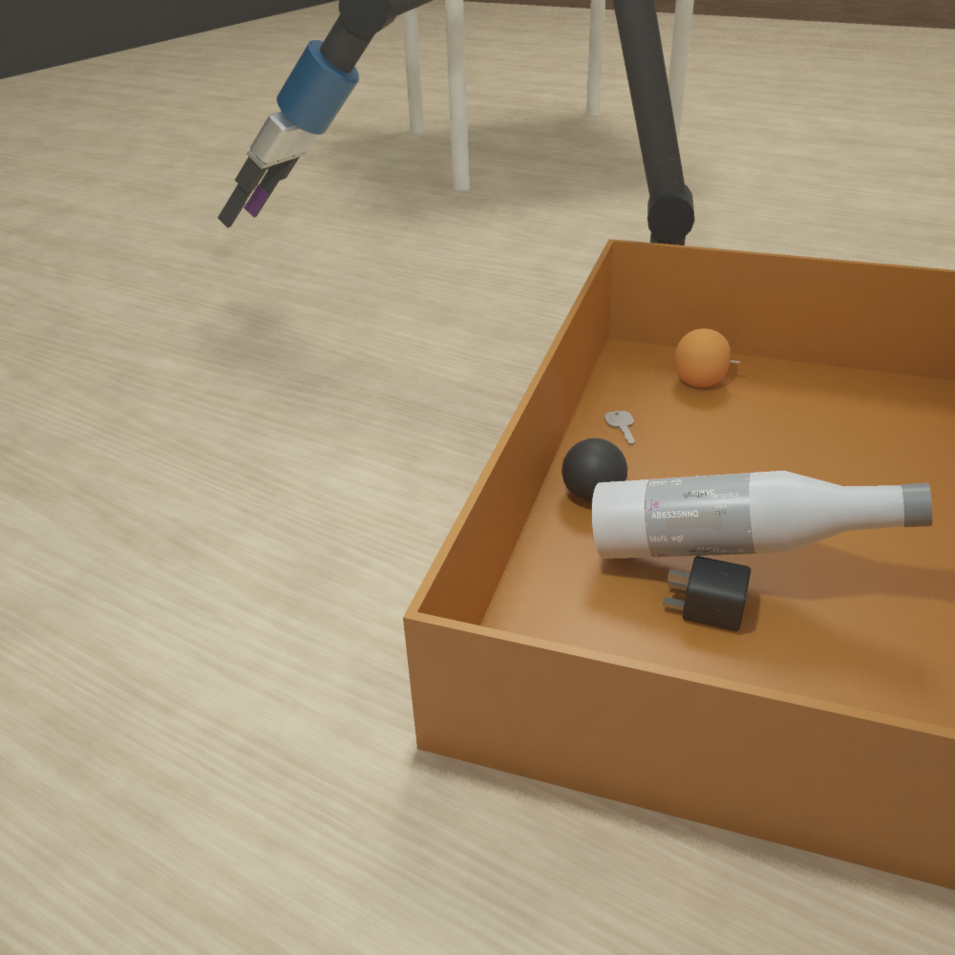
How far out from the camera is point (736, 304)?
0.945 meters

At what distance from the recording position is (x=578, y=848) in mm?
508

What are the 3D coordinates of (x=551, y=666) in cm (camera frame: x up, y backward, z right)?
(-10.4, -48.1, 4.1)

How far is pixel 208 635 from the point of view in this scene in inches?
25.76

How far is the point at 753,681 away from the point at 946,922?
0.578ft

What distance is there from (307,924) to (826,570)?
1.503 ft

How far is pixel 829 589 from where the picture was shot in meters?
0.671

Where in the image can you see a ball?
(592, 467)

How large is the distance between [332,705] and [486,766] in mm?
117

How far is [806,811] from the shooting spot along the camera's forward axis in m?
0.484

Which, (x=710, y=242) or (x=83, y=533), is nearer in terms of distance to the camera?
(x=83, y=533)

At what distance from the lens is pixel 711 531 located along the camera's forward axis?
0.629 m

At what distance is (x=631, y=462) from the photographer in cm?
81.4

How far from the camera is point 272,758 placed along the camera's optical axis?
56.4 cm

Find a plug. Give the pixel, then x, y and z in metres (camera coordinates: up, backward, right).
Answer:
(711, 592), at (-0.082, -0.623, 0.168)

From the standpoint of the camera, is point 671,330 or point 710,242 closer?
point 671,330

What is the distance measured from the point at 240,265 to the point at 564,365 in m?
0.630

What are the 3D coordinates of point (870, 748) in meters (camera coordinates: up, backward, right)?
(-0.137, -0.441, 0.199)

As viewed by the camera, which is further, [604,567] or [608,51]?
[608,51]
